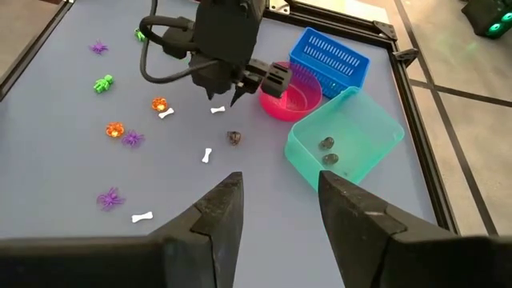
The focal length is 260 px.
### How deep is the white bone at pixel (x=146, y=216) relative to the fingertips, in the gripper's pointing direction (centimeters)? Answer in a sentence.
Projected onto the approach axis, the distance from the fingertips to the white bone at pixel (x=146, y=216) comes to 19.2 cm.

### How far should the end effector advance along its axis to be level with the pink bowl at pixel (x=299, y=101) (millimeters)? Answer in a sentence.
The along-axis distance from the fingertips to the pink bowl at pixel (x=299, y=101) works out to 410 mm.

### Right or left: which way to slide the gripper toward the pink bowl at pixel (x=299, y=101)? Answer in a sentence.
In this image, the pink bowl at pixel (x=299, y=101) sits on the gripper's right.

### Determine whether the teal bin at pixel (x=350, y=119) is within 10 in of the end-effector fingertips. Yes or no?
no

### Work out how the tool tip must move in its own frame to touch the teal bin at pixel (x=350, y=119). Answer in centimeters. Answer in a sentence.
In the gripper's frame, the offset from the fingertips to the teal bin at pixel (x=350, y=119) is 17.8 cm right, 8.1 cm down and 40.2 cm forward.

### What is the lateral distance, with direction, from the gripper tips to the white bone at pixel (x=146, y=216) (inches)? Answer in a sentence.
For the fingers to line up with the white bone at pixel (x=146, y=216), the hand should shift 6.1 in left.

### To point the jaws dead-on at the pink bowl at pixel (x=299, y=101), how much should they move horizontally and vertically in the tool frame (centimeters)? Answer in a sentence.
The alignment correction needed for the pink bowl at pixel (x=299, y=101) in the tool frame is 7.5 cm right and 4.6 cm down.

